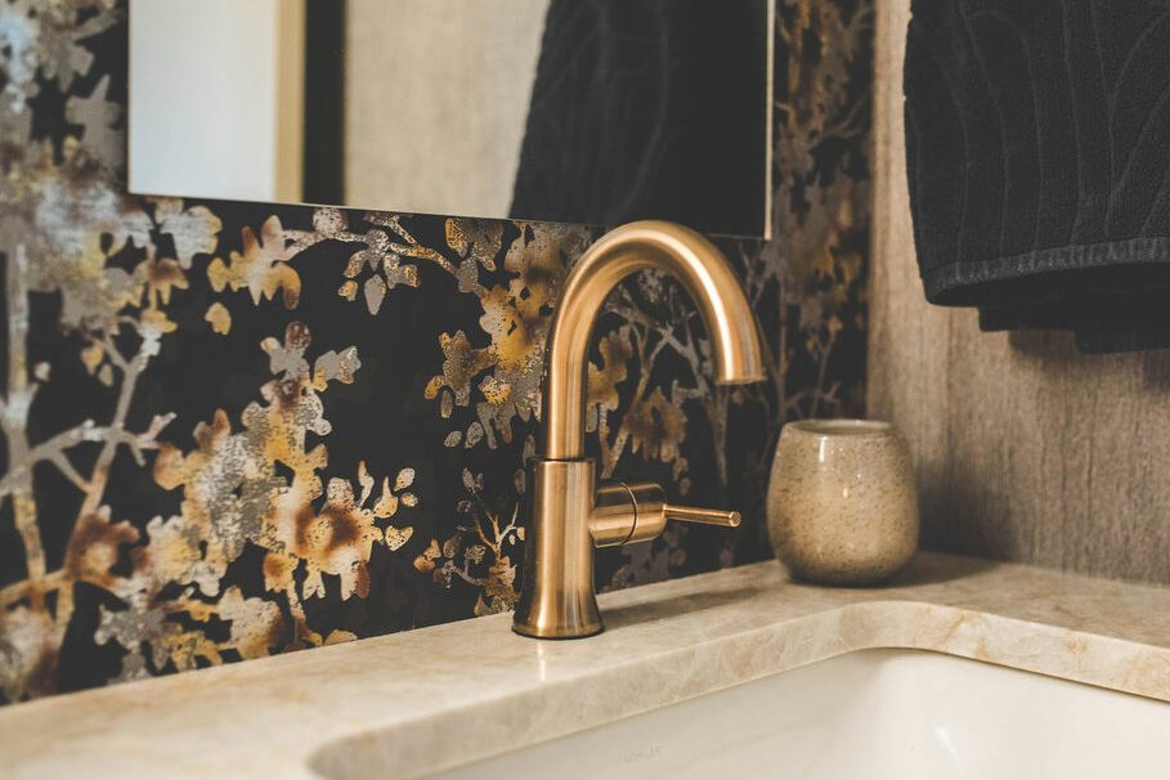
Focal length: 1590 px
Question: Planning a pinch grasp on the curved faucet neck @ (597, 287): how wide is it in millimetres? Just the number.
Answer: 111

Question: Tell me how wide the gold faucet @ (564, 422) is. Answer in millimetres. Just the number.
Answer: 116

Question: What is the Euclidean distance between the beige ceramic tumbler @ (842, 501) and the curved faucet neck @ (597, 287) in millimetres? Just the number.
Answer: 207

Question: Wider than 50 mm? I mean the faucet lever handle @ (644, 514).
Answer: no

